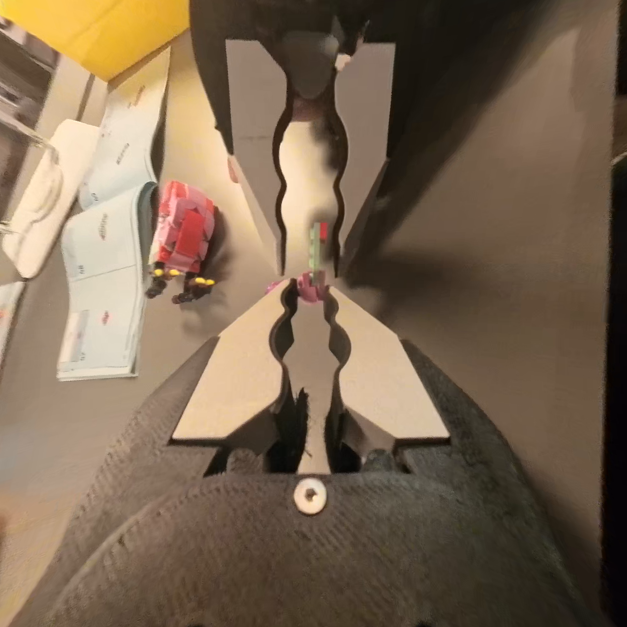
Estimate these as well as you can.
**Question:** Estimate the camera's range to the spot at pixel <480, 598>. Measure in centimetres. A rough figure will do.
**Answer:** 4 centimetres

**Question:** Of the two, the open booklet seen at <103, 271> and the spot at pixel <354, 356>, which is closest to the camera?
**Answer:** the spot at pixel <354, 356>

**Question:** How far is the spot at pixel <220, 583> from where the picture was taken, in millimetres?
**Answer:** 40 millimetres

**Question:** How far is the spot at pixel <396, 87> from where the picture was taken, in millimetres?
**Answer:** 115 millimetres

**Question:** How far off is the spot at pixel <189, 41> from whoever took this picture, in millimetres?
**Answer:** 307 millimetres

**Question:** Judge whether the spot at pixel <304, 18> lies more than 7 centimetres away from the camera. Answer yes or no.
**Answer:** yes

